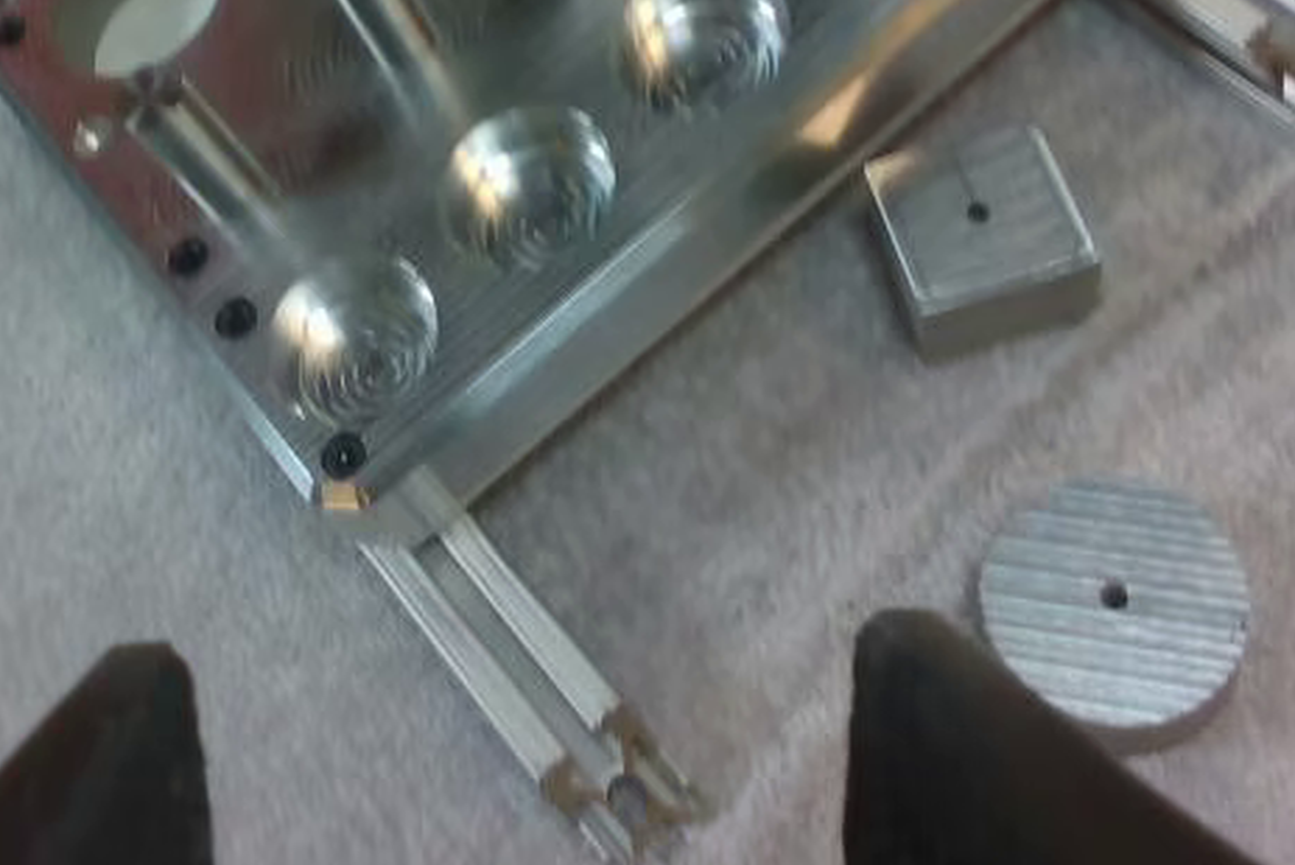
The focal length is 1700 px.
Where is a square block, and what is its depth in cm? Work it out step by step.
Pixel: (985, 230)
Edges: (962, 146), (1015, 335)
Apparent size = sqrt((1015 - 962)**2 + (335 - 146)**2) = 196 px
Actual size ~ 4.4 cm
Distance = focal length * actual size / apparent size = 1700 * 4.4 / 196 = 38.2 cm
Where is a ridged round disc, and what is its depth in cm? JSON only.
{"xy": [1114, 589], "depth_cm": 33.5}
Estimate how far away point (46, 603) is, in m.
0.438
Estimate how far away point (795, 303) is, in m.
0.412
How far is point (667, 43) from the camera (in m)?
0.389
